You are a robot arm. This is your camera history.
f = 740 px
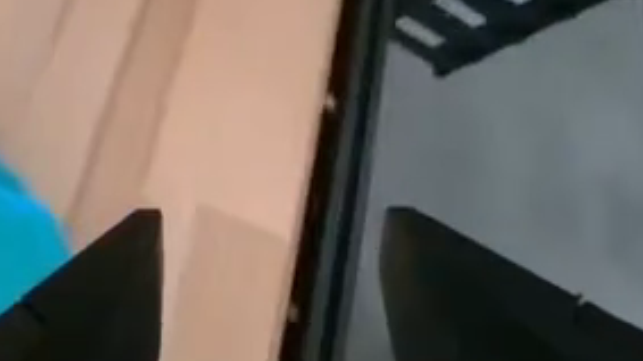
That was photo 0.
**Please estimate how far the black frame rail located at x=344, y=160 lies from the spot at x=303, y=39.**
The actual distance between the black frame rail located at x=344, y=160 and the spot at x=303, y=39 is close to 0.059 m.

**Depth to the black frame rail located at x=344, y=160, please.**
Seen from the camera, the black frame rail located at x=344, y=160 lies at a depth of 0.321 m.

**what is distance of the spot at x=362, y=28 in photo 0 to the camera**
The image puts the spot at x=362, y=28 in photo 0 at a depth of 0.350 m.

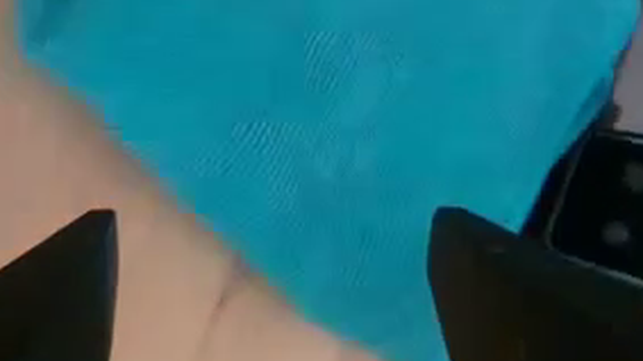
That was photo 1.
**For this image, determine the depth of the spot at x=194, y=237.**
The spot at x=194, y=237 lies at roughly 0.191 m from the camera.

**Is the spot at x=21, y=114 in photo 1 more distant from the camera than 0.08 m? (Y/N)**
Y.

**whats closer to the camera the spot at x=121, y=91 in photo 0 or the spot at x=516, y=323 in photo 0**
Of the spot at x=121, y=91 in photo 0 and the spot at x=516, y=323 in photo 0, the camera is closer to the spot at x=516, y=323 in photo 0.

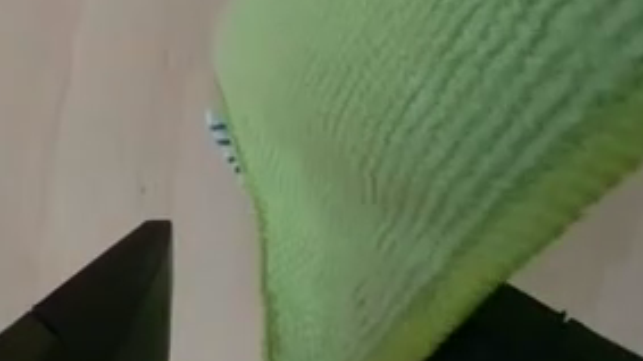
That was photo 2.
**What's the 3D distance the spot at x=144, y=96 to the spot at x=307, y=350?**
Measured in 3D, the distance from the spot at x=144, y=96 to the spot at x=307, y=350 is 0.179 m.

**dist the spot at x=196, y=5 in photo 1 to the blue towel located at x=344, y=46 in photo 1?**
distance from the spot at x=196, y=5 in photo 1 to the blue towel located at x=344, y=46 in photo 1 is roughly 0.043 m

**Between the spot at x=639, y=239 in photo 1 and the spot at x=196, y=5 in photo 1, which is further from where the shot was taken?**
Looking at the spot at x=196, y=5 in photo 1 and the spot at x=639, y=239 in photo 1, the one further back is the spot at x=639, y=239 in photo 1.

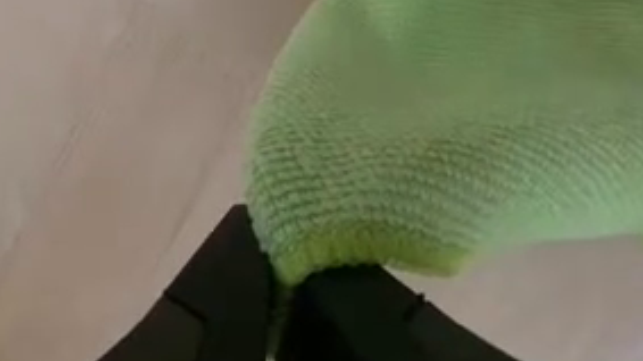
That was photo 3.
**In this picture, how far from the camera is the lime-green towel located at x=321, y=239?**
The depth of the lime-green towel located at x=321, y=239 is 0.091 m.

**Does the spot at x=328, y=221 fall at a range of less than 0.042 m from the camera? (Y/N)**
N.

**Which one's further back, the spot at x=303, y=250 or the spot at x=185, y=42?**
Comparing the spot at x=303, y=250 with the spot at x=185, y=42, the object at greater depth is the spot at x=185, y=42.

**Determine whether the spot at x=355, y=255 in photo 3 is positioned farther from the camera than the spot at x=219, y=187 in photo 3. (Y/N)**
N.

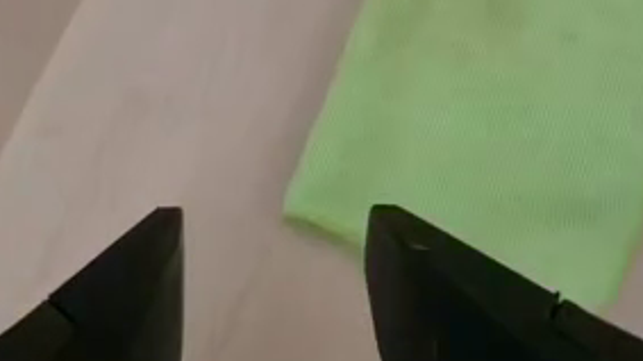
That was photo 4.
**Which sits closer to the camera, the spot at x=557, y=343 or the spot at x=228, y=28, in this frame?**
Between the spot at x=557, y=343 and the spot at x=228, y=28, the one more in the foreground is the spot at x=557, y=343.

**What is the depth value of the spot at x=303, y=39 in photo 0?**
The camera is separated from the spot at x=303, y=39 in photo 0 by 0.333 m.

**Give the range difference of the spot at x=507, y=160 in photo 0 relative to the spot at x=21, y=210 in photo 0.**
Along the optical axis, the spot at x=507, y=160 in photo 0 is offset behind the spot at x=21, y=210 in photo 0 by 1.429 m.

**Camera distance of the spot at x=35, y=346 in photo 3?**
The camera depth at the spot at x=35, y=346 in photo 3 is 0.259 m.

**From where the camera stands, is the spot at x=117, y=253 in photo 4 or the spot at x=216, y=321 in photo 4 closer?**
When the spot at x=117, y=253 in photo 4 and the spot at x=216, y=321 in photo 4 are compared by distance to the camera, the closer is the spot at x=117, y=253 in photo 4.

